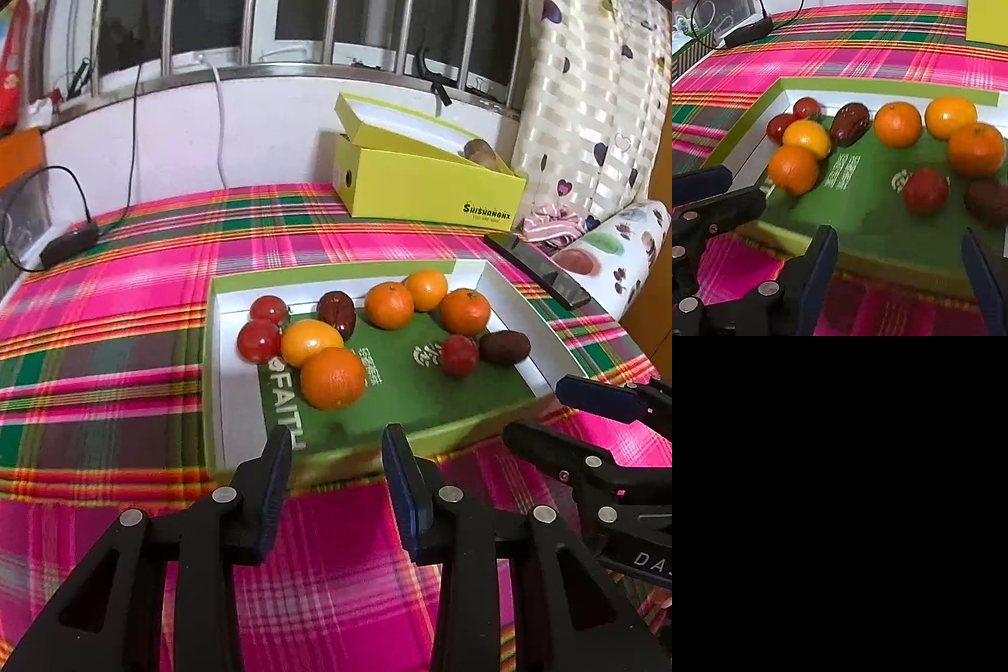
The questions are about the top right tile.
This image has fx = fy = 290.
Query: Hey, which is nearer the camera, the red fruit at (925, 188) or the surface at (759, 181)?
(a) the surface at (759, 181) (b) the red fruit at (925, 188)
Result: b
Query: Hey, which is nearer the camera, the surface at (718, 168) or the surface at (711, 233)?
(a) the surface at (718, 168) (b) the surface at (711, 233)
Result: b
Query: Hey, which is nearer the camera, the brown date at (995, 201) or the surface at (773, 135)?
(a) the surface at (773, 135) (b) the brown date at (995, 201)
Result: b
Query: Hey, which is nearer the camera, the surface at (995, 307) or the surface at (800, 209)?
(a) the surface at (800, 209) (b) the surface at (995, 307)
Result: b
